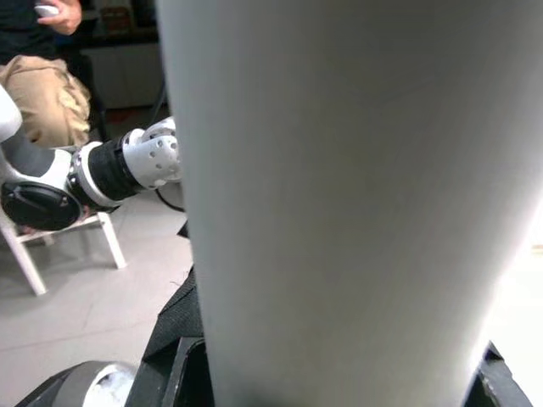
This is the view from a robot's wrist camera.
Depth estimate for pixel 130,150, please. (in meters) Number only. 0.30
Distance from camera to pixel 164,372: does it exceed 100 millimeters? no
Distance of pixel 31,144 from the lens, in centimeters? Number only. 31
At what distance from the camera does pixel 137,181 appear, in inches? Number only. 12
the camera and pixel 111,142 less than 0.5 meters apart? yes
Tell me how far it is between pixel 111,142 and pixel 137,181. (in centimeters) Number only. 5
